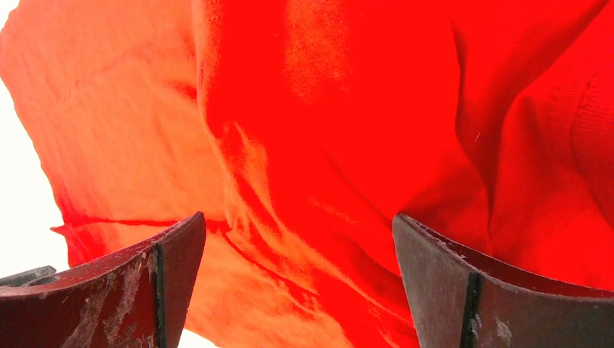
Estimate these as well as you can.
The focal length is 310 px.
Query: In this picture, how far from the camera is the red cloth near (x=303, y=117)? Round it.
Result: ~15 cm
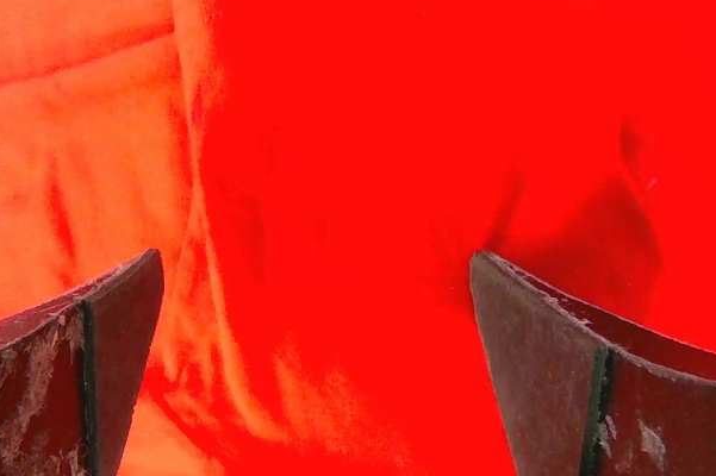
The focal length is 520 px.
Query: In this picture, how far from the camera is the red cloth near (x=313, y=95)? Round it.
Result: ~18 cm
